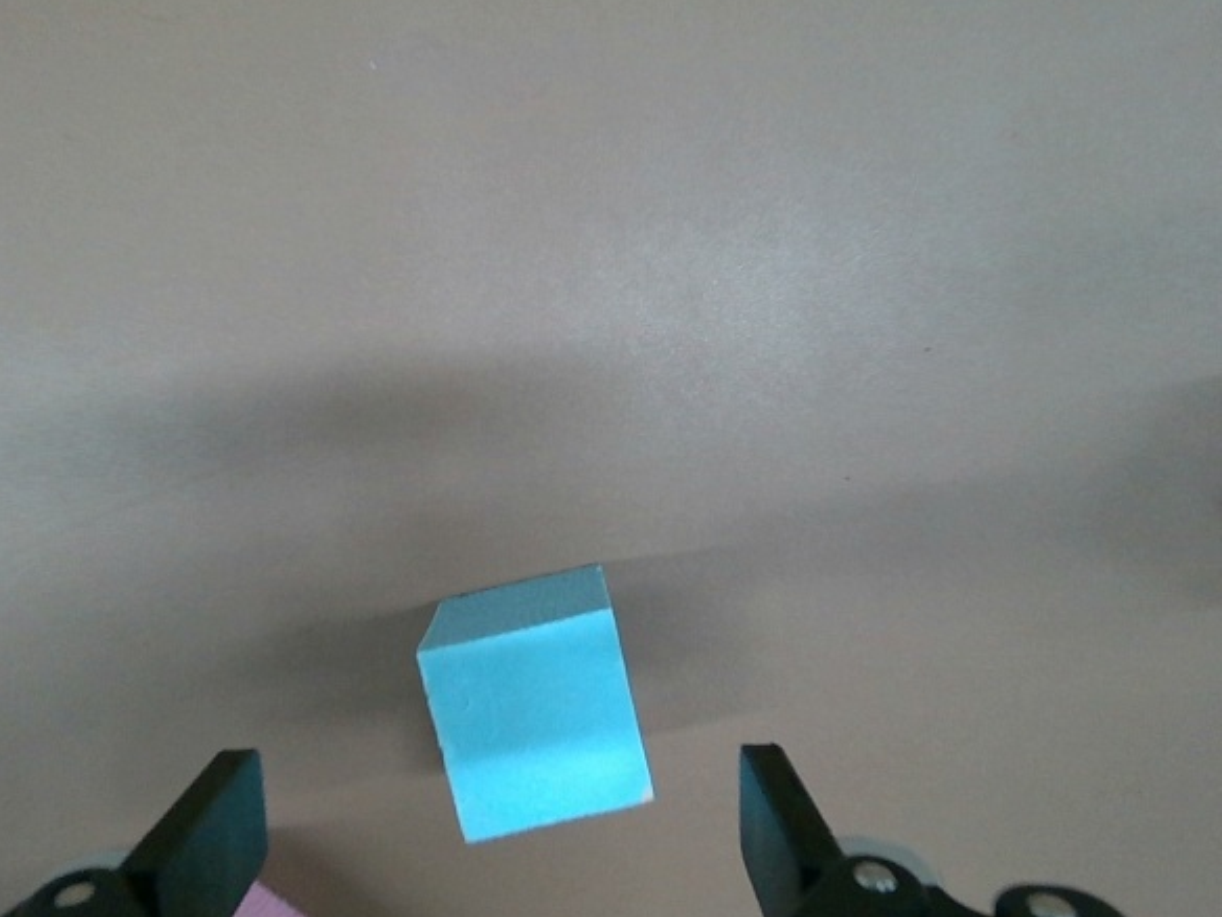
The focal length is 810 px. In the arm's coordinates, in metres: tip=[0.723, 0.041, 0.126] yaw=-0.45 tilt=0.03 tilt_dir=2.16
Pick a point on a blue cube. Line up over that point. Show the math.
Blue cube: at (526, 704)
Where the gripper would land: (523, 642)
Error right in the picture ≈ 0.001 m
Error up in the picture ≈ -0.018 m
Picture right, in the arm's axes = (cos(yaw), sin(yaw)) = (cos(-0.45), sin(-0.45)) = (0.900, -0.435)
Picture up, in the arm's axes = (-sin(yaw), cos(yaw)) = (0.435, 0.900)
Move = error right * picture right + error up * picture up = 0.001 * (0.900, -0.435) + (-0.018) * (0.435, 0.900) = (-0.007, -0.017) m
New position = tip + move = (0.723, 0.041) + (-0.007, -0.017) = (0.716, 0.024) m
Length of the move = sqrt((-0.007)^2 + (-0.017)^2) = 0.018 m
Lined up before the move (within 0.02 m)? 0.018 < 0.02, so yes
